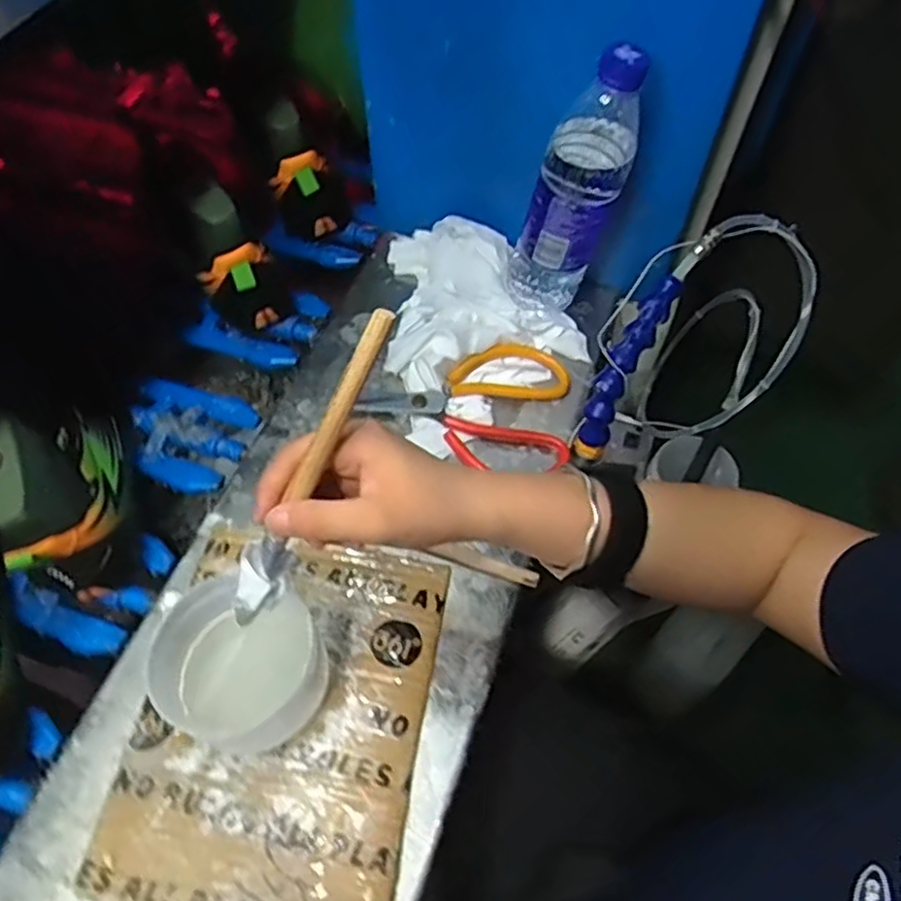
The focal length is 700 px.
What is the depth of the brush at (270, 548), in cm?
34.5
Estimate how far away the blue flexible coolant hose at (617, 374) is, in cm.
52.1
